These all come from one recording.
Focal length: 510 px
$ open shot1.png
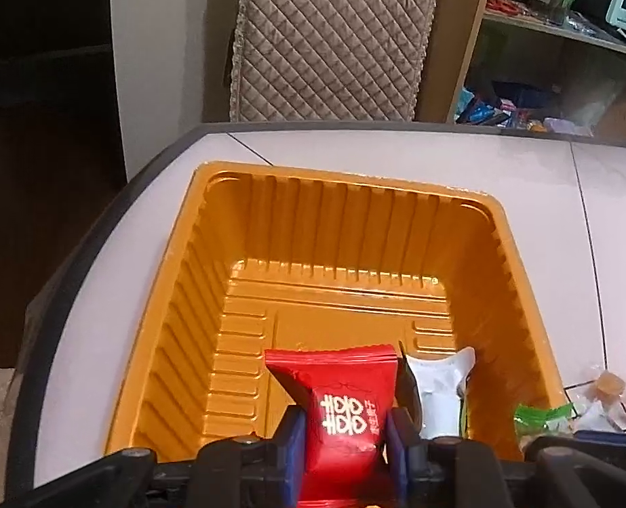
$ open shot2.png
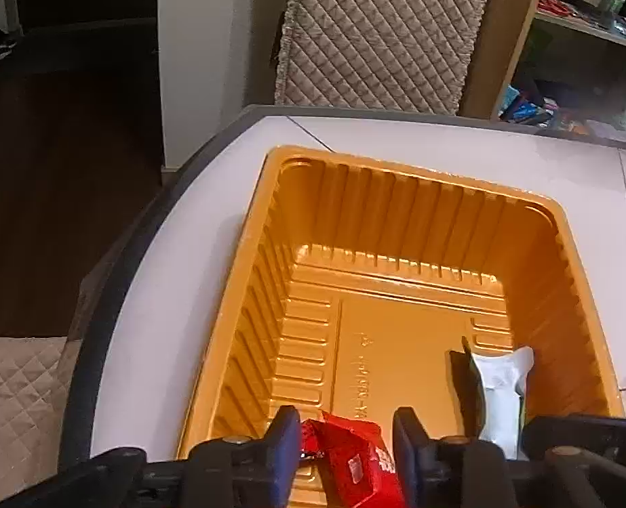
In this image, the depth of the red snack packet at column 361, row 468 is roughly 0.226 m.
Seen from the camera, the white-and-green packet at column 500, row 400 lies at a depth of 0.270 m.
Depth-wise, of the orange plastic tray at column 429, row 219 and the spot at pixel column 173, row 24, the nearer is the orange plastic tray at column 429, row 219.
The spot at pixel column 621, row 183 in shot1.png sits 0.548 m from the camera.
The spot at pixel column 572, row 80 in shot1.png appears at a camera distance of 1.315 m.
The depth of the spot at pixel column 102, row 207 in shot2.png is 1.476 m.
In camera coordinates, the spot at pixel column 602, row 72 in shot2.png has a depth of 1.308 m.
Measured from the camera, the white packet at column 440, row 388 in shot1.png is 0.281 m away.
